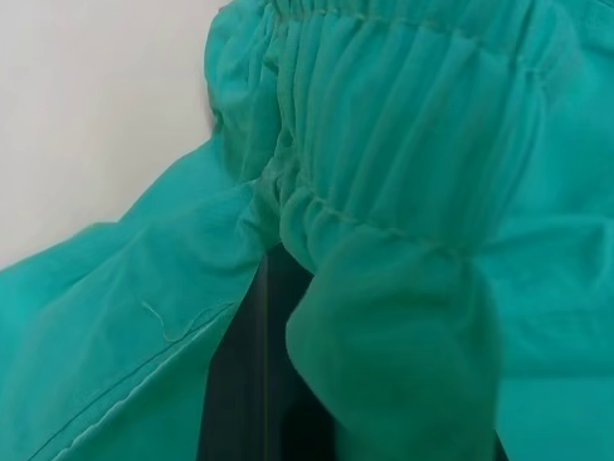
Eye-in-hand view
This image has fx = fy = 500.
Input: What depth would a depth sensor at the camera report for the spot at pixel 169,309, in mm? Return JSON.
Output: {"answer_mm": 100}
Input: Estimate depth: the spot at pixel 298,190. In mm, please. Return JSON.
Output: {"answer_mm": 68}
Input: Does the spot at pixel 190,163 lie farther from the camera than the spot at pixel 320,394? Return JSON.
Output: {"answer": true}
Input: is the spot at pixel 174,302 more distant from the lens than the spot at pixel 341,66
Return JSON.
Output: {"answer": true}
